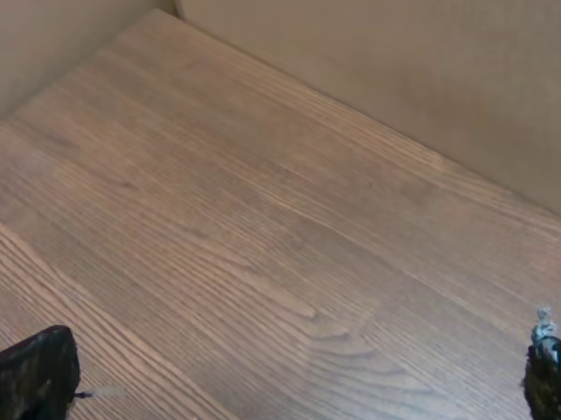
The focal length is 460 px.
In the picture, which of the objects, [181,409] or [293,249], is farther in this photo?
[293,249]

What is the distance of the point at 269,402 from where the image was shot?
43.0 centimetres

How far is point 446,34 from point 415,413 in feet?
1.200

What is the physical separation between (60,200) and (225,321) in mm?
244

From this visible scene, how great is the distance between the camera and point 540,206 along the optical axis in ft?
1.723

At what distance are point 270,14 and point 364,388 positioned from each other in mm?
451

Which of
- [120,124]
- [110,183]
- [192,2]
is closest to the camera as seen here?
[110,183]

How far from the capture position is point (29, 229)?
20.79 inches

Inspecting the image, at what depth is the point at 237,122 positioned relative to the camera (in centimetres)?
59.9

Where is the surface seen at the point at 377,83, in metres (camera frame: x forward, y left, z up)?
(0.551, -0.118, 0.155)

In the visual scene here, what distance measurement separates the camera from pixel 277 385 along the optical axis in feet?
1.435

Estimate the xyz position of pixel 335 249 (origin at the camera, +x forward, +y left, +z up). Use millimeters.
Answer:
(505, -61, -42)

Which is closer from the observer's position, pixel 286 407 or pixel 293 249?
pixel 286 407

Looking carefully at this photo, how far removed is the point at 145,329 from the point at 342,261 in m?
0.212

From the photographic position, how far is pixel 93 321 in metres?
0.474

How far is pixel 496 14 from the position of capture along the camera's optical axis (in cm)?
40.0

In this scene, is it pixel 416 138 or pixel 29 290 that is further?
pixel 416 138

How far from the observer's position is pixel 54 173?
0.565 m

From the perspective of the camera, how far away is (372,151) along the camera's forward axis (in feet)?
1.872

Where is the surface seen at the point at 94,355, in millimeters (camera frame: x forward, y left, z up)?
(457, 177, -139)

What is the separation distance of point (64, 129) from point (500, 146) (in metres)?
0.532

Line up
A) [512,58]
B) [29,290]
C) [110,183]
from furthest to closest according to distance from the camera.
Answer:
[110,183], [29,290], [512,58]

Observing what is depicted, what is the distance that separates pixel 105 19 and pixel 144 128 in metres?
0.207
